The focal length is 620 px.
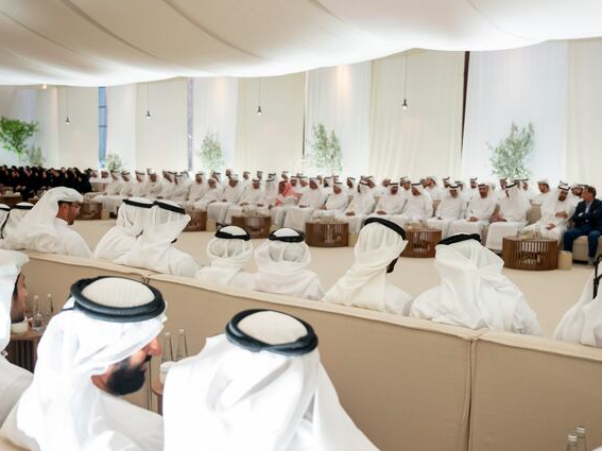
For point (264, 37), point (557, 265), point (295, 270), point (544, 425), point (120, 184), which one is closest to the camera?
point (544, 425)

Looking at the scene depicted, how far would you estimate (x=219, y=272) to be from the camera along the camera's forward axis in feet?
13.6

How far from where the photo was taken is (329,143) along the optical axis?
14873 millimetres

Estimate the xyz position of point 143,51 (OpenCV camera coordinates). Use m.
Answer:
(-3.12, -3.46, 12.28)

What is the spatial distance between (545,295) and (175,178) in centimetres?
1003

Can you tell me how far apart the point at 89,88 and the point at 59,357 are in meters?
20.6

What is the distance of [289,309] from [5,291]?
131 centimetres

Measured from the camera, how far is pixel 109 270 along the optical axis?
3.82 meters

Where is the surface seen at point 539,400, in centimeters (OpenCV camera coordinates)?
(88, 65, 231)

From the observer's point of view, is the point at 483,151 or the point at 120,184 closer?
the point at 483,151

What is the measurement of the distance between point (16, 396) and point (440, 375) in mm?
1573

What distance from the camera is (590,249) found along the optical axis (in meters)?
8.55

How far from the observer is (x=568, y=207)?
9.45m

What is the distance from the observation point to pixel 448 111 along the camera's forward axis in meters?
13.3

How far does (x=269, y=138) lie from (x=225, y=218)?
4047mm

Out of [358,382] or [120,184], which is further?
[120,184]

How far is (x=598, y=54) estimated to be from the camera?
11.3m

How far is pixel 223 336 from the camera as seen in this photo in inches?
58.9

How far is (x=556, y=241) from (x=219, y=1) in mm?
5906

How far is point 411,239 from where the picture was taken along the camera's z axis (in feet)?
30.3

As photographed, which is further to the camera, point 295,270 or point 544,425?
point 295,270

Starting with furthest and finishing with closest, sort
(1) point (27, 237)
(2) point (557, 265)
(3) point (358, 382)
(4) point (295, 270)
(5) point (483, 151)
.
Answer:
(5) point (483, 151) > (2) point (557, 265) > (1) point (27, 237) > (4) point (295, 270) > (3) point (358, 382)

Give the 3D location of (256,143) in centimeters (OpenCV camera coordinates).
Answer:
(-118, -216, 1635)
